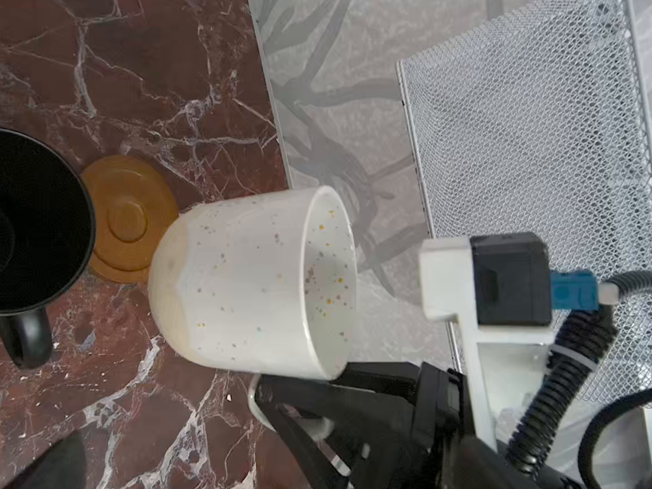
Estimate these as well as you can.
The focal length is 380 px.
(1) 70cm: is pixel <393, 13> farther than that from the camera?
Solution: no
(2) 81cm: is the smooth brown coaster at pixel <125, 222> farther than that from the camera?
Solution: no
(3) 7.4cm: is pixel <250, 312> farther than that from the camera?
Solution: yes
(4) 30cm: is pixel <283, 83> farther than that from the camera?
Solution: yes
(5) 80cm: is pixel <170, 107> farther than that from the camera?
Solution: no
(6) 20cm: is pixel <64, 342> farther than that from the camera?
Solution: yes
